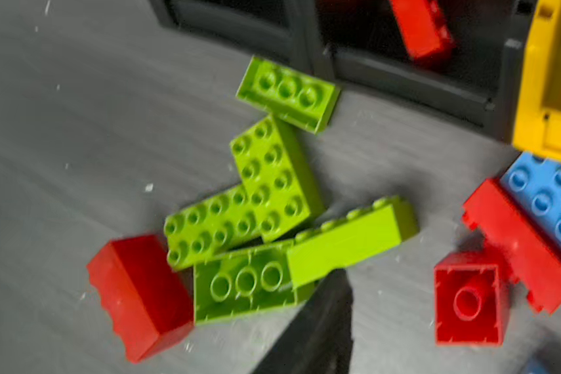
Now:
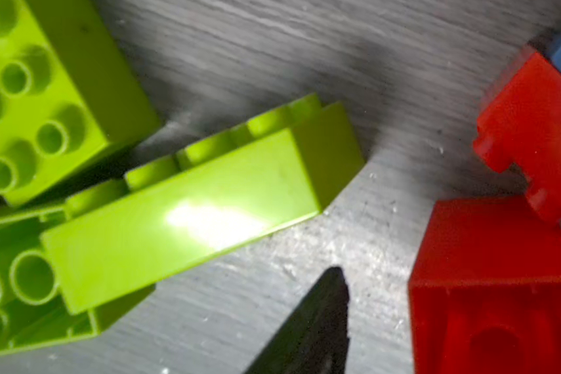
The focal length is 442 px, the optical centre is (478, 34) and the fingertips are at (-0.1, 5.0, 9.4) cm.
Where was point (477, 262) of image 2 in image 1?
[459, 264]
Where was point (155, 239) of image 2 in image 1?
[332, 253]
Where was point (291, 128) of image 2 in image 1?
[391, 205]
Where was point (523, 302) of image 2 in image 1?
[478, 279]
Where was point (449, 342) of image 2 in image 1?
[448, 295]
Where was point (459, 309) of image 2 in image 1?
[453, 280]
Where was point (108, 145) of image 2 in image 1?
[310, 214]
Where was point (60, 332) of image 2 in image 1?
[279, 303]
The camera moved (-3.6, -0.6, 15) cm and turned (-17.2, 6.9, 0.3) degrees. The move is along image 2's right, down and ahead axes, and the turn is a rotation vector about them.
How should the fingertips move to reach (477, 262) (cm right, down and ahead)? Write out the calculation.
Match in image 1: (459, 264)
Lens distortion: small, but non-square pixels can throw off triangulation
Estimated depth ~ 8.7 cm
Right of the camera ~ 0.0 cm
Down from the camera ~ 4.2 cm
From the fingertips = (right, down, depth) - fingertips = (0.0, 4.2, 8.7) - (-0.1, 5.0, 9.4) = (0.1, -0.8, -0.7) cm
Would the fingertips close on that exact spot? maybe
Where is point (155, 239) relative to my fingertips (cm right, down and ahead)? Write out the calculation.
Match in image 1: (332, 253)
Lens distortion: small
Without the rotation = (332, 253) rotated by (17.2, -6.9, -0.3) degrees = (288, 112)
Disparity in x = 288 - 155 = 133 px
Pixels from centre = 288 - 478 = -190 px
Depth = (focal length * move right - pixels from centre * move ahead) / disparity = (442 * (-3.6) - (-190) * 15) / 133 = (-1591.2 - (-2850)) / 133 = 1258.8 / 133 = 9.5 cm
Right of the camera ~ -6.9 cm
Down from the camera ~ 4.1 cm
From the fingertips = (right, down, depth) - fingertips = (-6.9, 4.1, 9.5) - (-0.1, 5.0, 9.4) = (-6.8, -0.9, 0.1) cm
Would the fingertips close on that exact spot? no
